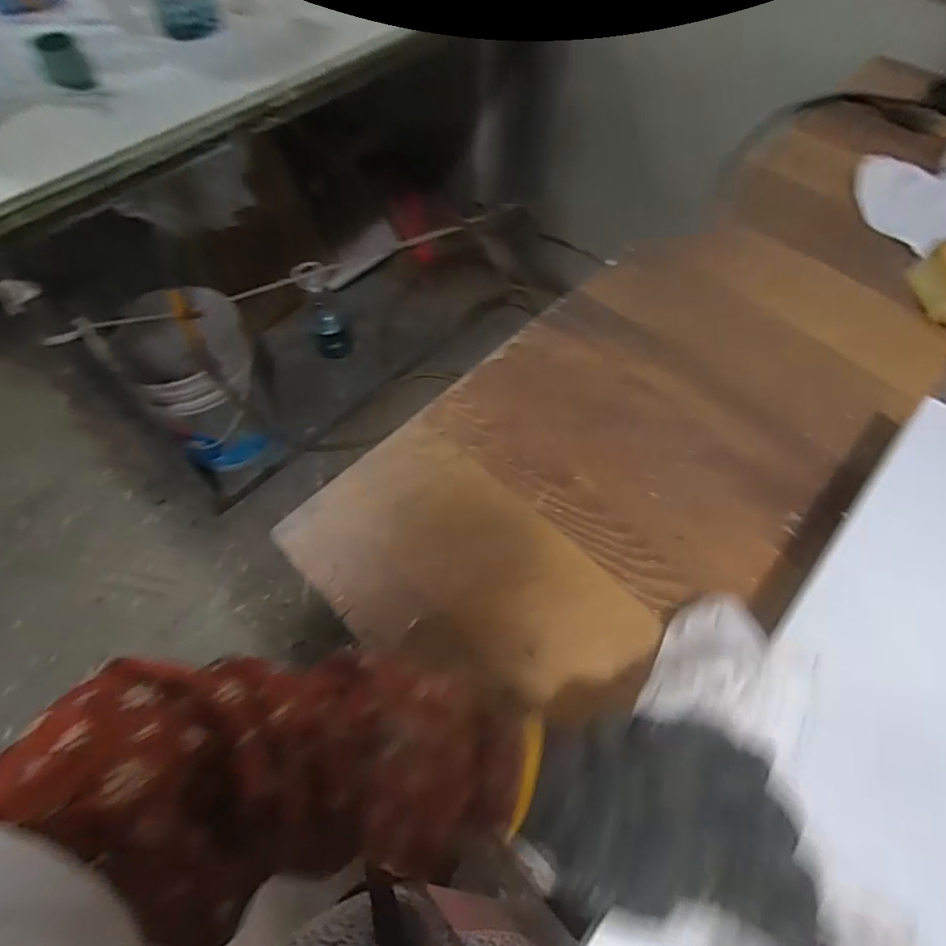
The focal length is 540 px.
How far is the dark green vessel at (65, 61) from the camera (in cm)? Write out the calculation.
Edge pixels: (50, 31), (78, 91)
True size ~ 8.3 cm
Size in the image = sqrt((78 - 50)**2 + (91 - 31)**2) = 66 px
Distance from the camera = focal length * true size / size in the image = 540 * 8.3 / 66 = 67.9 cm
